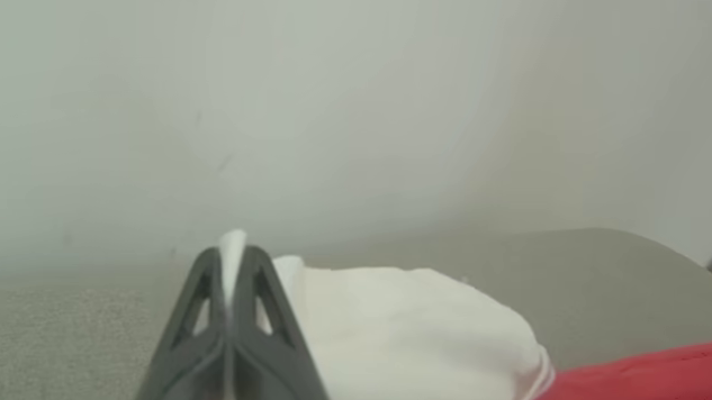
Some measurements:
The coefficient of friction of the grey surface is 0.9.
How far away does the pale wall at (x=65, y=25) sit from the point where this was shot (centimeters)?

It's roughly 31.7 cm from the lens.

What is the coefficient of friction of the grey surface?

The coefficient of friction of the grey surface is 0.9.

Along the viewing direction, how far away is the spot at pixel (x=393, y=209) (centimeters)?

59.4 cm or so.

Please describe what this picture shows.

The picture shows the dark jaws of a gripper holding part of a white cloth above a grey surface, with a red item to one side and a pale wall behind.

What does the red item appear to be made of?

The red item appears to be made of fabric.

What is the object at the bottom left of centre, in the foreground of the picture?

It is a dark two-fingered gripper.

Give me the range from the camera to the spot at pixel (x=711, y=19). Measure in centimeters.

I'd estimate 75.3 cm.

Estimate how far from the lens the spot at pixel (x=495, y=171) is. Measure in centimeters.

Roughly 66.2 cm.

